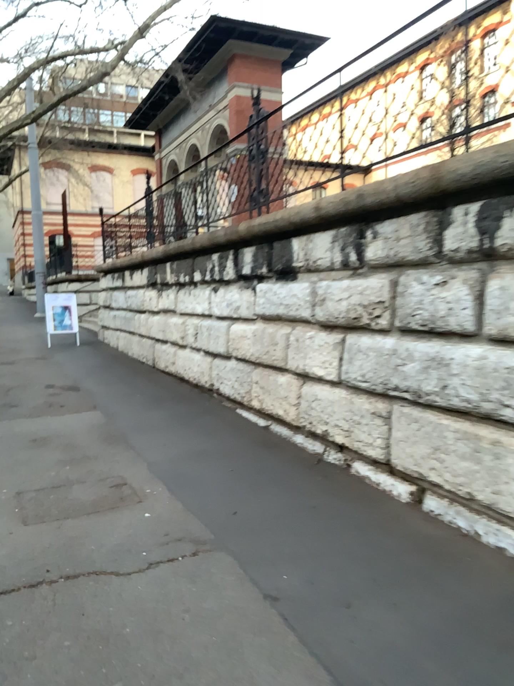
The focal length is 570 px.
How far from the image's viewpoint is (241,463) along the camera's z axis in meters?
4.50

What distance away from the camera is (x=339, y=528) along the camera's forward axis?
3.28 m

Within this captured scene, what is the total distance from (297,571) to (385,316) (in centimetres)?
191

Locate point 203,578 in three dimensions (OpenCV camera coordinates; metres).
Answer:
(-0.25, 1.15, 2.71)

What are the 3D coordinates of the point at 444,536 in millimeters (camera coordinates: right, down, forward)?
(1040, 1105, 3156)

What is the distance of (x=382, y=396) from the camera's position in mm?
3967

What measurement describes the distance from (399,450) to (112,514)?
73.9 inches

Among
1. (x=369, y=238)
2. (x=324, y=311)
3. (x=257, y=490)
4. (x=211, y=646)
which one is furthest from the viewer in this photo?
(x=324, y=311)

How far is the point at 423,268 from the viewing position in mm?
3695

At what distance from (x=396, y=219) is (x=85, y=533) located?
2809mm

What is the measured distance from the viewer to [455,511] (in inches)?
132

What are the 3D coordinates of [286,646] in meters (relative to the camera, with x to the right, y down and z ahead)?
(0.12, 1.21, 2.24)

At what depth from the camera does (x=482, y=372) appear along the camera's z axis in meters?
3.15

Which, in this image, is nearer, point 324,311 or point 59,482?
point 59,482

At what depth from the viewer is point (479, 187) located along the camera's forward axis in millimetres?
3281

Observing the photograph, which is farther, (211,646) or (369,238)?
(369,238)

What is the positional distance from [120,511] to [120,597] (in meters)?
0.96

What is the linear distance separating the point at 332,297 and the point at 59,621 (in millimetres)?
3033

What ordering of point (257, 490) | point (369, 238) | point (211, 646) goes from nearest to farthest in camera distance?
point (211, 646) < point (257, 490) < point (369, 238)

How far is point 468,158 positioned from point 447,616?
232cm

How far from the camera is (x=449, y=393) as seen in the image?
3.37 m

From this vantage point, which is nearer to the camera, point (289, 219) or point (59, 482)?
point (59, 482)

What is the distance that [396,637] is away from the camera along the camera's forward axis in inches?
90.0
